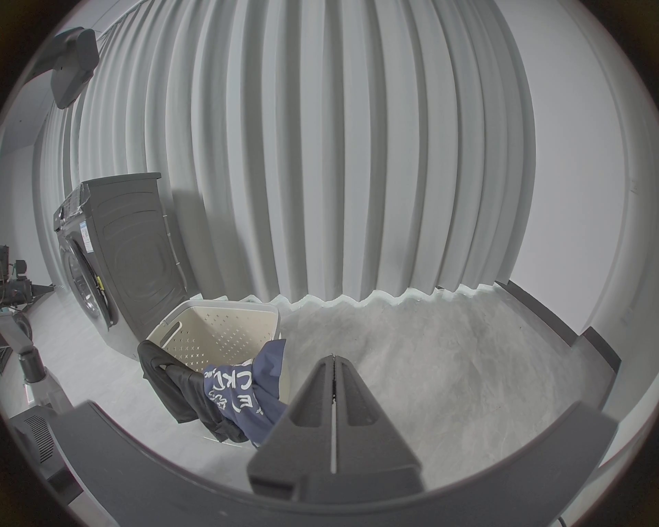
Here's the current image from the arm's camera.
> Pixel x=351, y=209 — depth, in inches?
Measured from the camera, pixel x=351, y=209 is 34.6 inches away.
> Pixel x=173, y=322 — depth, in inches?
Measured from the camera, pixel x=173, y=322 is 17.6 inches away.
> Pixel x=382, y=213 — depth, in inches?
Measured from the camera, pixel x=382, y=213 is 36.1 inches away.
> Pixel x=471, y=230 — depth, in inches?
Measured from the camera, pixel x=471, y=230 is 34.9 inches away.
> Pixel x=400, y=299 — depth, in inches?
Measured from the camera, pixel x=400, y=299 is 42.7 inches away.
